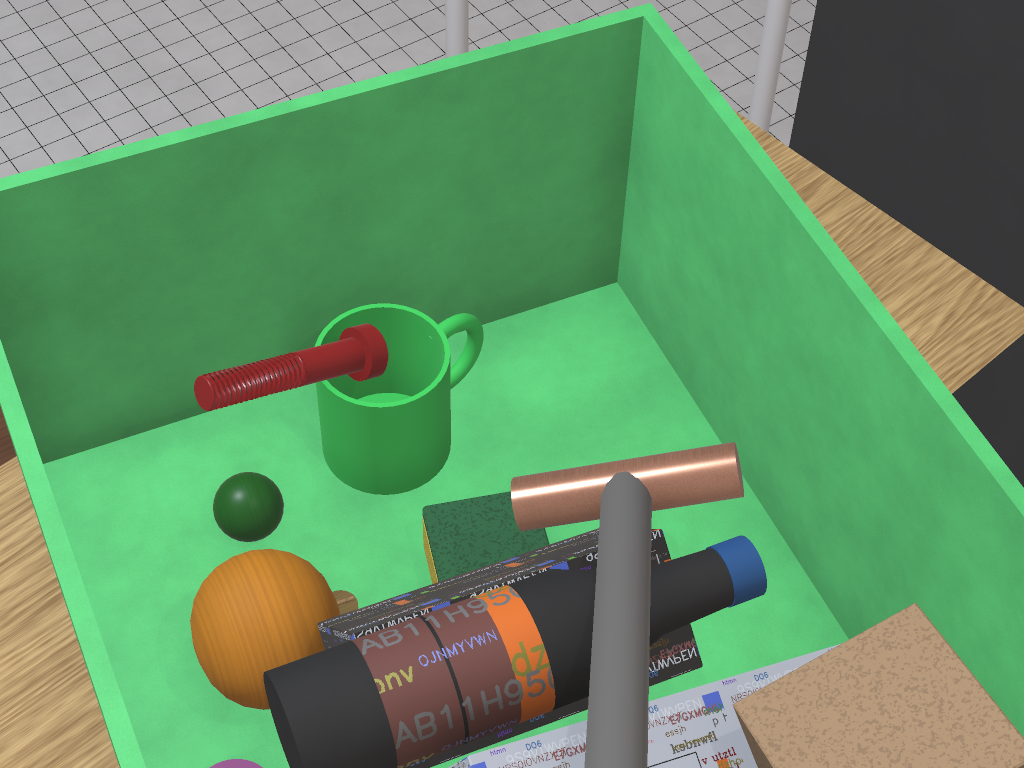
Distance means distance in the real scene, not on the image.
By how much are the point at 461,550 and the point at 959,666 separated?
0.331m

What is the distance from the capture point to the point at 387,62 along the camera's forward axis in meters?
2.360

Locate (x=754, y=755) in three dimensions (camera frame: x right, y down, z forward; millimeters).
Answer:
(103, 158, 743)

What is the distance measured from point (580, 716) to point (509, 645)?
7.49 inches

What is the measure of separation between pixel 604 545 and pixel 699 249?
0.260m

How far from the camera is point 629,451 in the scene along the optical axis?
1051mm

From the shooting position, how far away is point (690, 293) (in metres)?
1.030

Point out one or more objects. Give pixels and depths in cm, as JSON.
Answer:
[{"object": "bolt", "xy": [296, 369], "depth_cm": 94.9}, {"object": "mug", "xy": [402, 428], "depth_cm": 98.1}]

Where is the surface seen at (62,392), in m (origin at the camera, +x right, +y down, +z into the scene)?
(-0.256, 0.005, 0.998)

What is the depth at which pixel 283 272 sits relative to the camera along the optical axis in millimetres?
1001

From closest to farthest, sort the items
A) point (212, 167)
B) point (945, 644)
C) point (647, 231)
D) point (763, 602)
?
1. point (945, 644)
2. point (212, 167)
3. point (763, 602)
4. point (647, 231)

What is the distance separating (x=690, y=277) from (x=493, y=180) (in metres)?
0.128

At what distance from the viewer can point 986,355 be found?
3.639ft

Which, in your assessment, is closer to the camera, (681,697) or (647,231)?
(681,697)

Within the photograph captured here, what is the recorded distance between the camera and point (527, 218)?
1.056 m

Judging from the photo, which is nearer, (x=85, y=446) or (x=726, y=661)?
(x=726, y=661)

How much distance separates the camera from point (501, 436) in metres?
1.056

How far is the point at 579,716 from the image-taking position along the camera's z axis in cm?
93.7
